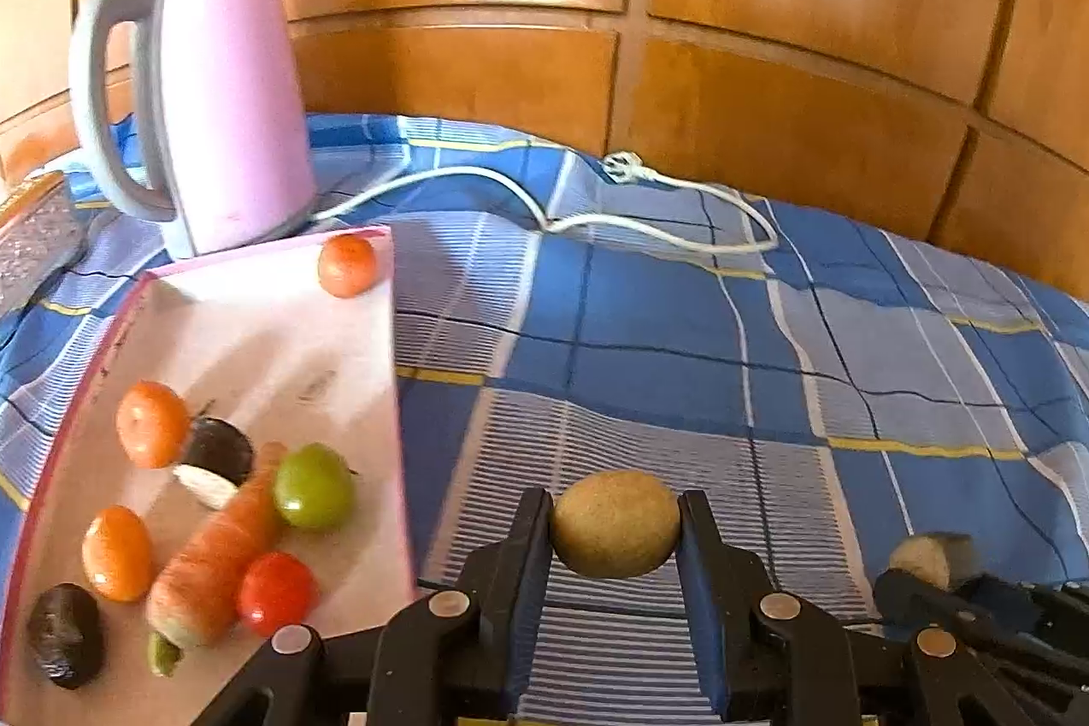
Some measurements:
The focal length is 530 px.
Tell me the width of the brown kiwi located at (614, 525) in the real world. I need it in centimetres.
2.8 centimetres or so.
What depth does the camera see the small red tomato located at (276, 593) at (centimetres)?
The camera is 13.3 centimetres from the small red tomato located at (276, 593).
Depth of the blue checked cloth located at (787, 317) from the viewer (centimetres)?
The camera is 34.1 centimetres from the blue checked cloth located at (787, 317).
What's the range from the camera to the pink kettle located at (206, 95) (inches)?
Its depth is about 9.1 inches.
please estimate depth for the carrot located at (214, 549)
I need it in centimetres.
13.3 centimetres from the camera.
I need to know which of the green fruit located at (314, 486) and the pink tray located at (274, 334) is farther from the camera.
The farther one is the pink tray.
